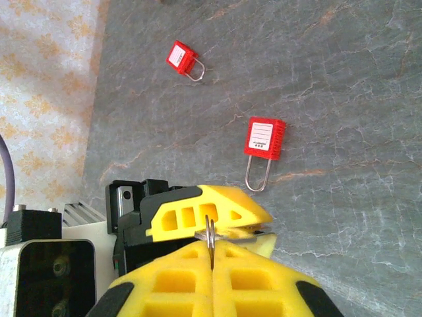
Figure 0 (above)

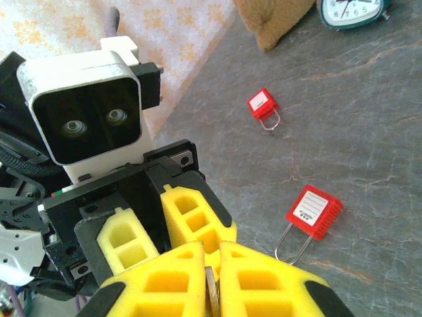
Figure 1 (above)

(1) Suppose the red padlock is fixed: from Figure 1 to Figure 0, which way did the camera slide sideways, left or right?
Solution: right
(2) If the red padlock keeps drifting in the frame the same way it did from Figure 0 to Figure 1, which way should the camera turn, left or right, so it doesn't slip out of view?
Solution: right
